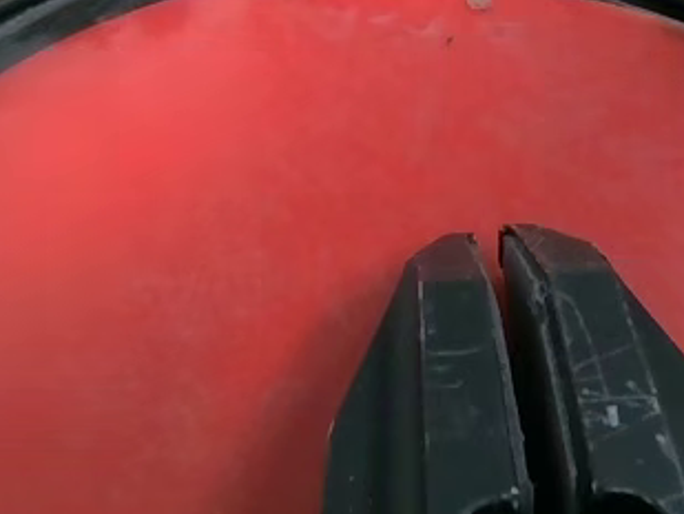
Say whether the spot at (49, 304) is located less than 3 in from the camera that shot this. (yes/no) No.
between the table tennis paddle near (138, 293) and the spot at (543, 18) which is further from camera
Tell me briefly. Farther: the spot at (543, 18)
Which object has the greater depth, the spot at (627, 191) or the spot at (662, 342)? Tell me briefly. It would be the spot at (627, 191).
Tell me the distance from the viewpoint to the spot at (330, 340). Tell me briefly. 4.0 in.
